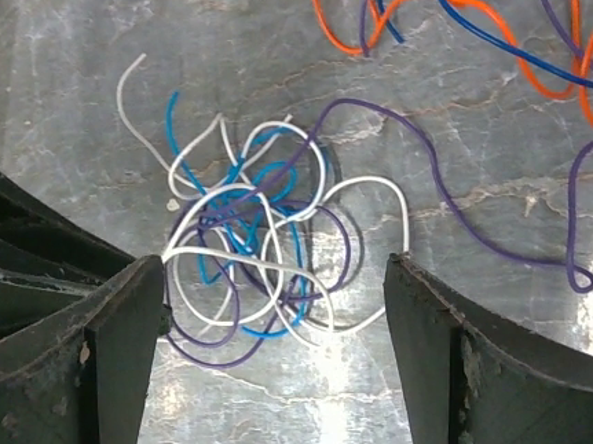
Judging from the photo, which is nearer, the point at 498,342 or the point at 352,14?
the point at 498,342

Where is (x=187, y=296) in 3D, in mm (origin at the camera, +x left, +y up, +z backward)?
(52, -35, -257)

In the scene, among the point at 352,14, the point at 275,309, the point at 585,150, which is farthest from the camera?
the point at 275,309

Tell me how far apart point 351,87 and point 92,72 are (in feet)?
0.470

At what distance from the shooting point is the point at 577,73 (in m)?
0.185

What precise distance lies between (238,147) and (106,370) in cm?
15.4

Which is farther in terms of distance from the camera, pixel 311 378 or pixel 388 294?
pixel 311 378

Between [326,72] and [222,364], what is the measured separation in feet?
0.459

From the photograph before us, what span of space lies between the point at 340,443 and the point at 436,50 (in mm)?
164

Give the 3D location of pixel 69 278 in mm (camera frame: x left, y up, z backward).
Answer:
(75, -19, -175)

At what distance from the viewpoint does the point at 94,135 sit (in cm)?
27.7

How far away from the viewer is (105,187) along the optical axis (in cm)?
27.6

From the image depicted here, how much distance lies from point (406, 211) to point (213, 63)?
4.39 inches

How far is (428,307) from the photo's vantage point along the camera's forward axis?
11.1cm

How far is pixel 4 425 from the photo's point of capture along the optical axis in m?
0.064

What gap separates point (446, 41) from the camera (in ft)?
0.665

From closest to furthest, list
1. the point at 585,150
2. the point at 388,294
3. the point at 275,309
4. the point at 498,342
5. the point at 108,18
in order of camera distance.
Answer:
1. the point at 498,342
2. the point at 388,294
3. the point at 585,150
4. the point at 275,309
5. the point at 108,18

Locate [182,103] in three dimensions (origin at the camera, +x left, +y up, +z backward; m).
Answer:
(0.054, 0.056, -0.253)

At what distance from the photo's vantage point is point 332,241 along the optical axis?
0.225m

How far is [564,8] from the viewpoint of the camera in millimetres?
186

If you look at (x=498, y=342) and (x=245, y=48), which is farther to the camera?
(x=245, y=48)

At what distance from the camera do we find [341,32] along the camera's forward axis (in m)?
0.219

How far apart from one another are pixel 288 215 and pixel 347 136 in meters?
0.042
